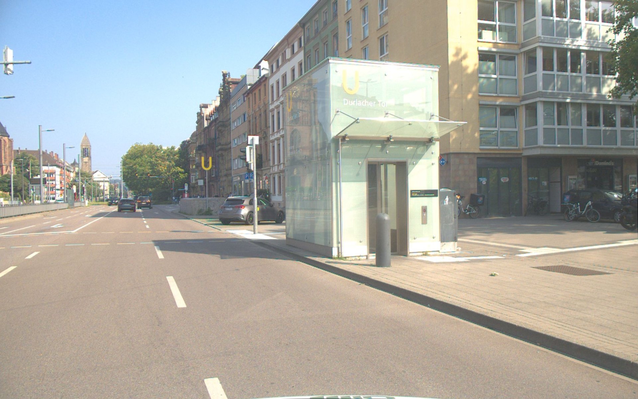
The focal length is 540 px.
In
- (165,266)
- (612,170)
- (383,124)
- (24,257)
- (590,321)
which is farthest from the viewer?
(612,170)

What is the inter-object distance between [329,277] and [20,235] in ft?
63.0

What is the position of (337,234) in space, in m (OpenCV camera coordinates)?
(0.28, 0.81, 11.79)

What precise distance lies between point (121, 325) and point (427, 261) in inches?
287

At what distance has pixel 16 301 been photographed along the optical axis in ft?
27.3

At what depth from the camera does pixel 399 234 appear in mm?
12885

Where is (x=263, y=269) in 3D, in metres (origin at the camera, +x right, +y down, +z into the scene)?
(-1.30, 1.50, 11.56)

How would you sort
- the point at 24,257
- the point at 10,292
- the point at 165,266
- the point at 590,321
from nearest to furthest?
1. the point at 590,321
2. the point at 10,292
3. the point at 165,266
4. the point at 24,257

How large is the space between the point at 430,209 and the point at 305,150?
3.34 meters

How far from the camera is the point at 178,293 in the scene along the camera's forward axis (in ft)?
28.8

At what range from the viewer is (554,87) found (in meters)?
28.3

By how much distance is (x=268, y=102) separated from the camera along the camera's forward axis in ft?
211

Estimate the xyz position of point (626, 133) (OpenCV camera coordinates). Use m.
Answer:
(16.89, -3.33, 29.94)

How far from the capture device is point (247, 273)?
1110cm

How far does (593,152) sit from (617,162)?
370 centimetres

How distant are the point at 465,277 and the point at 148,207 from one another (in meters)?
70.4

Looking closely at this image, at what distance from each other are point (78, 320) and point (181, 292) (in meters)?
2.14

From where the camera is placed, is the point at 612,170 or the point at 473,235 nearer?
the point at 473,235

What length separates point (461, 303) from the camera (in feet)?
24.4

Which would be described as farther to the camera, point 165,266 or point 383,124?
point 165,266

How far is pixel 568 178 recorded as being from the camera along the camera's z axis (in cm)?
3006

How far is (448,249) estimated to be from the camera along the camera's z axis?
13.4m
